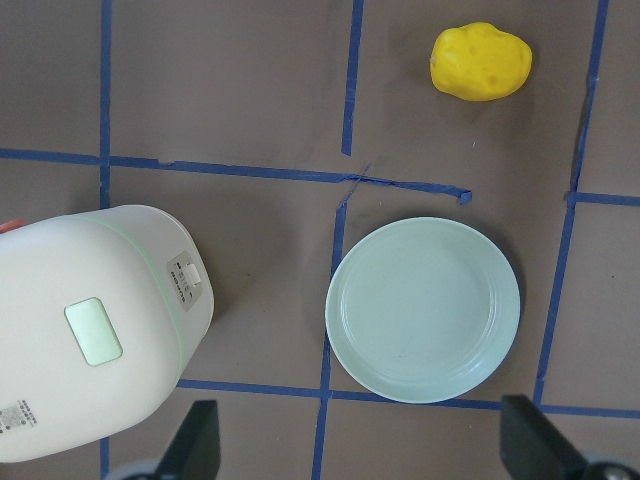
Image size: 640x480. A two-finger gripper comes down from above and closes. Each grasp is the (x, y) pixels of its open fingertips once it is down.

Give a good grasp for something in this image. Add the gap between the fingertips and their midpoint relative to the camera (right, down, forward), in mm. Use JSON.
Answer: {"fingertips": [[459, 109], [493, 20]], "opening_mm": 86, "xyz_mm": [141, -161, 435]}

